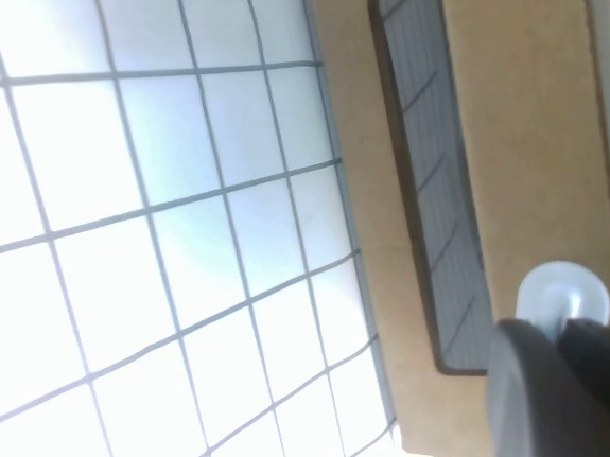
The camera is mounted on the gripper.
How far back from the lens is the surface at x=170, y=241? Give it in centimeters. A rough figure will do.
25 cm

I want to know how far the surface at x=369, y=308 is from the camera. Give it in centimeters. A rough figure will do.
34 cm

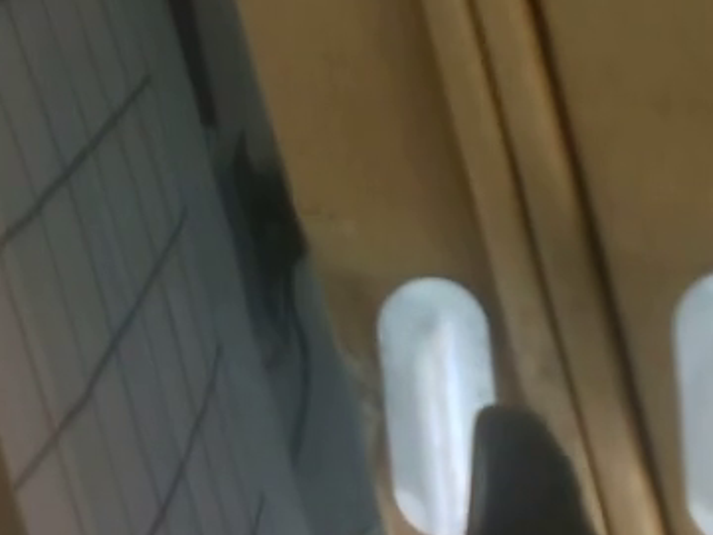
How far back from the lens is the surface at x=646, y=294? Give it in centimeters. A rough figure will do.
16 cm

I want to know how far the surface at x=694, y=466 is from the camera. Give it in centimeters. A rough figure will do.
17 cm

